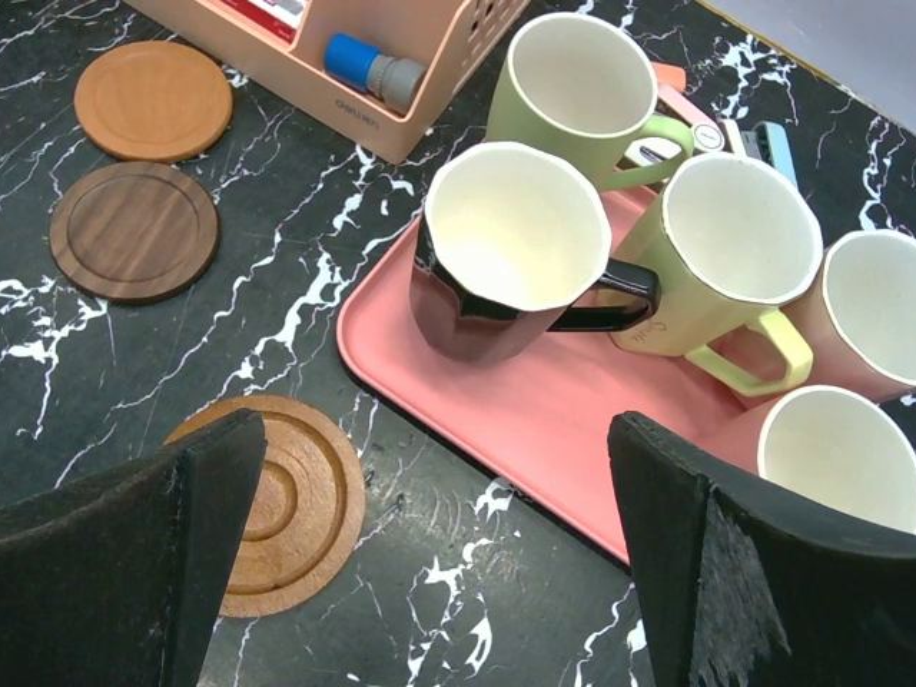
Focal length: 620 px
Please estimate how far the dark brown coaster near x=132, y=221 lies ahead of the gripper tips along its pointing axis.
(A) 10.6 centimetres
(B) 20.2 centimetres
(B) 20.2 centimetres
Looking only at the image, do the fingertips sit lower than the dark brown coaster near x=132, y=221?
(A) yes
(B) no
(A) yes
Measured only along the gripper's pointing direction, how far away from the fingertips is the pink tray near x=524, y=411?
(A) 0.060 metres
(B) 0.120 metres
(B) 0.120 metres
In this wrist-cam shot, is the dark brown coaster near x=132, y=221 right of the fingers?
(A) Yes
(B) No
(B) No
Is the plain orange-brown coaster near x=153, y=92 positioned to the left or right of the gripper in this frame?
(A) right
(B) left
(B) left
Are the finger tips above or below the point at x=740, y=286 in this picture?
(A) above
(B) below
(B) below
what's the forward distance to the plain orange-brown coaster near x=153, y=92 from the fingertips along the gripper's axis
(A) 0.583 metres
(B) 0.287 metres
(B) 0.287 metres
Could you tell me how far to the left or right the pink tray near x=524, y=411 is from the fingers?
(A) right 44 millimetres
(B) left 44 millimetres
(A) right 44 millimetres
